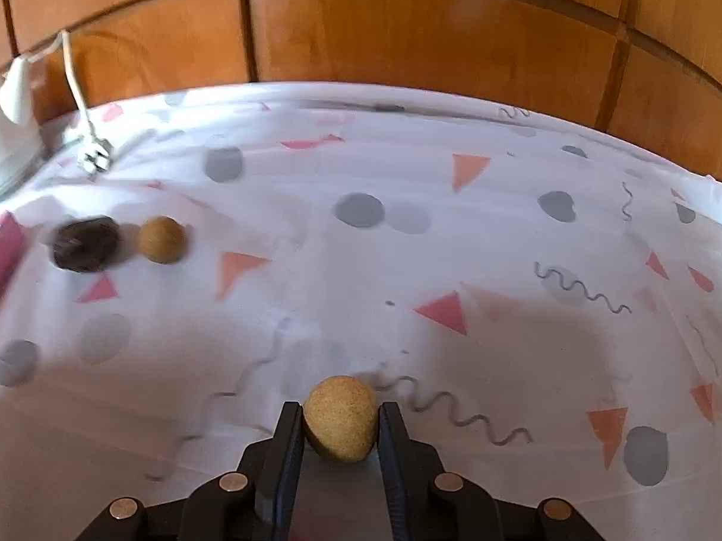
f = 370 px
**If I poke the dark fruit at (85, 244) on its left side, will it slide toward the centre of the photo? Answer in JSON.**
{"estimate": "yes"}

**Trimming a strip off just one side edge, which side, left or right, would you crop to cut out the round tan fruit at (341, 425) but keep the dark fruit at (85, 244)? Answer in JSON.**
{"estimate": "right"}

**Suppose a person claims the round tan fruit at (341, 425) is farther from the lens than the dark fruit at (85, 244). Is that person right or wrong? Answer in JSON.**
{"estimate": "wrong"}

